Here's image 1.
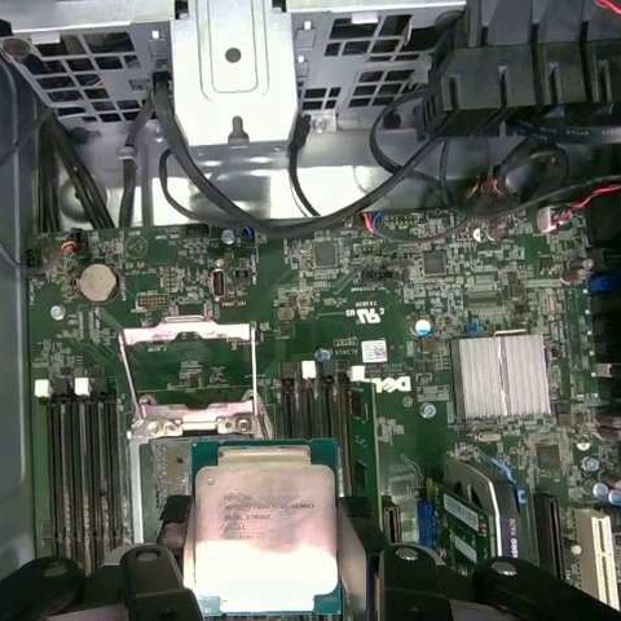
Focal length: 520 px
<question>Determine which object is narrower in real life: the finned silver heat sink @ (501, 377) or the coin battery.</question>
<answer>coin battery</answer>
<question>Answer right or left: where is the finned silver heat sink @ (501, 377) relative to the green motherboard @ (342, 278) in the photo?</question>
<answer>right</answer>
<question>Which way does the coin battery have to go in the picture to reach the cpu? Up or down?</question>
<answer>down</answer>
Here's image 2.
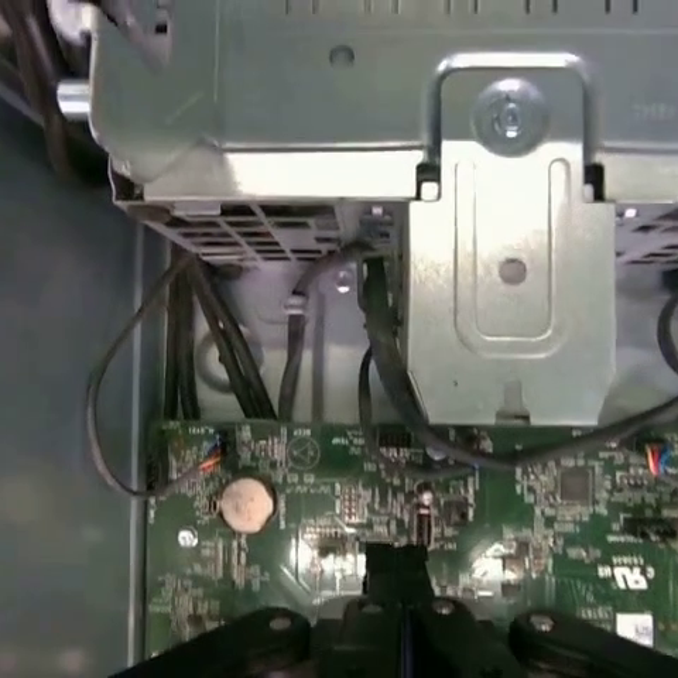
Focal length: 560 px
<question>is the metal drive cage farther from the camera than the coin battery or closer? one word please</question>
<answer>closer</answer>
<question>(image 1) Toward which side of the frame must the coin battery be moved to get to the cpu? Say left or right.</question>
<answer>right</answer>
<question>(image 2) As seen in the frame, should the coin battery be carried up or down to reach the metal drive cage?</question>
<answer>up</answer>
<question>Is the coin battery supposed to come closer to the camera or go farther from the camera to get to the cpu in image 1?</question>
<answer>closer</answer>
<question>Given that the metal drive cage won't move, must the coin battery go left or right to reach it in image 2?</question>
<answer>right</answer>
